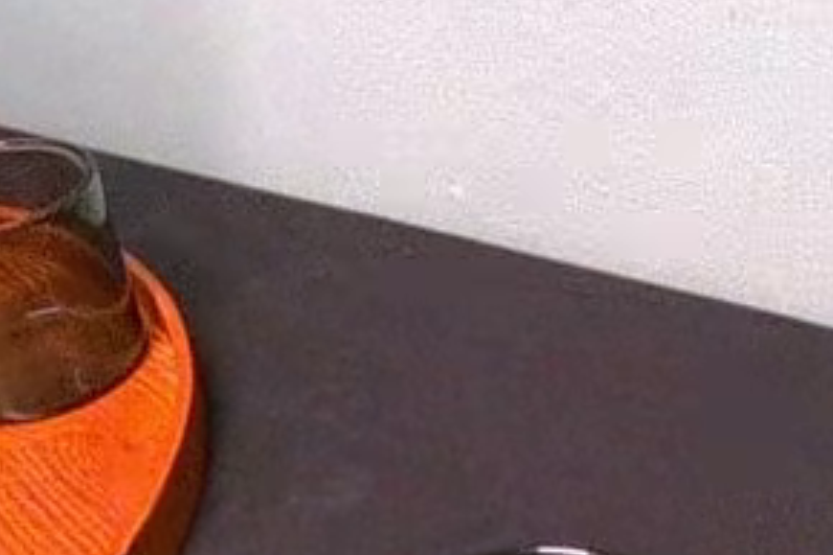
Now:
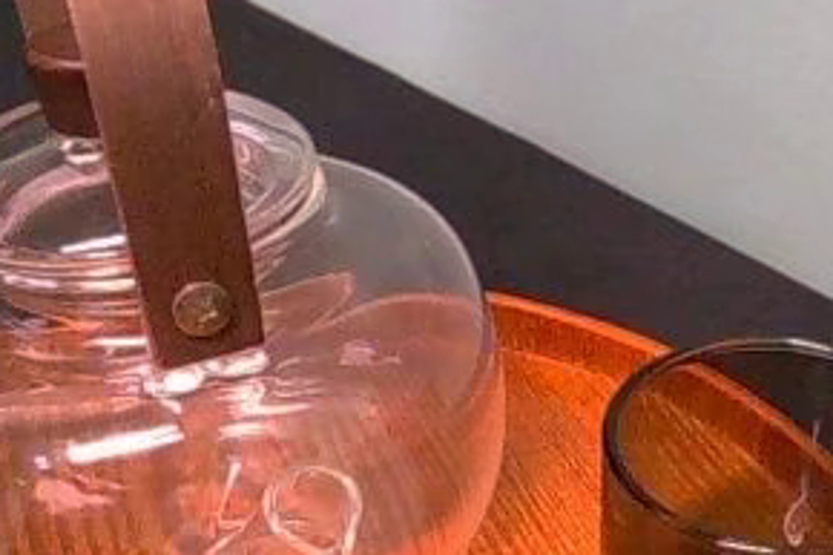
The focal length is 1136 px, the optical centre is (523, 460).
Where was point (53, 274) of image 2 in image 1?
out of view
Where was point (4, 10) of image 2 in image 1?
out of view
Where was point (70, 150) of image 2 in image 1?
out of view
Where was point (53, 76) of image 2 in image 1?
out of view
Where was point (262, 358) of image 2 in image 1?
out of view
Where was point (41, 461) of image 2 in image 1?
out of view
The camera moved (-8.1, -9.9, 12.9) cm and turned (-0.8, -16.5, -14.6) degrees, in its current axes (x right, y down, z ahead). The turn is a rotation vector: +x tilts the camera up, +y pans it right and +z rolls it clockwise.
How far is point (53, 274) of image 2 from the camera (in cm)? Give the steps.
In image 1: out of view, so can't triangulate
Depth ≈ 20.3 cm
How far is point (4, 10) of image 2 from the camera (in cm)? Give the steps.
In image 1: out of view, so can't triangulate
Depth ≈ 65.8 cm
